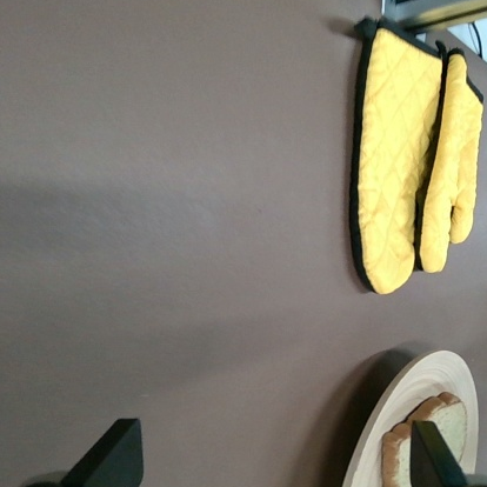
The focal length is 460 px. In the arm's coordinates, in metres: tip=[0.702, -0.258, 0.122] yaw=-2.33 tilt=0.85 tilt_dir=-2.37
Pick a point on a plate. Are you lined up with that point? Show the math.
Plate: at (438, 372)
Going straight down, the gripper lands at: (111, 374)
Offset right in the picture ≈ 0.333 m
Offset up in the picture ≈ -0.082 m
Picture right, in the arm's axes = (cos(yaw), sin(yaw)) = (cos(-2.33), sin(-2.33)) = (-0.688, -0.725)
Picture up, in the arm's axes = (-sin(yaw), cos(yaw)) = (0.725, -0.688)
Move = offset right · picture right + offset up · picture up = 0.333 · (-0.688, -0.725) + (-0.082) · (0.725, -0.688) = (-0.289, -0.185) m
Goal = tip + move = (0.702, -0.258) + (-0.289, -0.185) = (0.413, -0.443) m
Length of the move = √((-0.289)² + (-0.185)²) = 0.343 m
Lined up (within 0.02 m)? 0.343 ≥ 0.02, so no
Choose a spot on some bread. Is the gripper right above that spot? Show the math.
Bread: at (444, 409)
Going straight down, the gripper lands at: (111, 374)
Offset right in the picture ≈ 0.336 m
Offset up in the picture ≈ -0.123 m
Picture right, in the arm's axes = (cos(yaw), sin(yaw)) = (cos(-2.33), sin(-2.33)) = (-0.688, -0.725)
Picture up, in the arm's axes = (-sin(yaw), cos(yaw)) = (0.725, -0.688)
Move = offset right · picture right + offset up · picture up = 0.336 · (-0.688, -0.725) + (-0.123) · (0.725, -0.688) = (-0.320, -0.159) m
Goal = tip + move = (0.702, -0.258) + (-0.320, -0.159) = (0.382, -0.417) m
Length of the move = √((-0.320)² + (-0.159)²) = 0.357 m
Lined up (within 0.02 m)? 0.357 ≥ 0.02, so no
